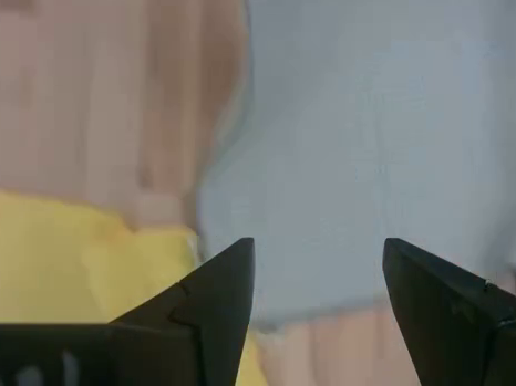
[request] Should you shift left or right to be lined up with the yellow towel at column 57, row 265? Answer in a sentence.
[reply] From the hand's current position, the yellow towel at column 57, row 265 is to the left.
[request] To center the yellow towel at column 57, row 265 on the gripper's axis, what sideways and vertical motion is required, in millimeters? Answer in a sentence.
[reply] In the gripper's own frame, pointing the fingers straight at the yellow towel at column 57, row 265 calls for a shift of 192 mm left and 100 mm down.
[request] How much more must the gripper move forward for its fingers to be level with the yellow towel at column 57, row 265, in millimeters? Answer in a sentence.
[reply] The forward distance from the fingertips along the tool axis to the yellow towel at column 57, row 265 is 147 mm.
